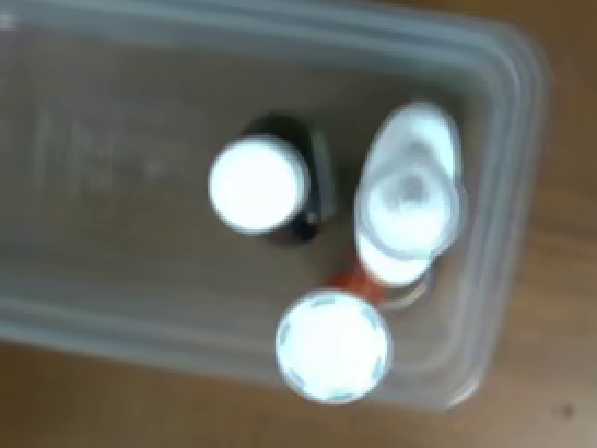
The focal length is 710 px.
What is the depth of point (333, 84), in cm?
33.2
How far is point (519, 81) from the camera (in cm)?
24.3
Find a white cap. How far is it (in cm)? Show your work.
Position in the image: (331, 333)
Edge pixels: (276, 346), (392, 346)
Span in the image = 392 - 276 = 116 px
Actual span ≈ 3.5 cm
Depth = focal length · actual span / span in the image = 710 · 3.5 / 116 = 21.4 cm
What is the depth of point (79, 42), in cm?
33.8
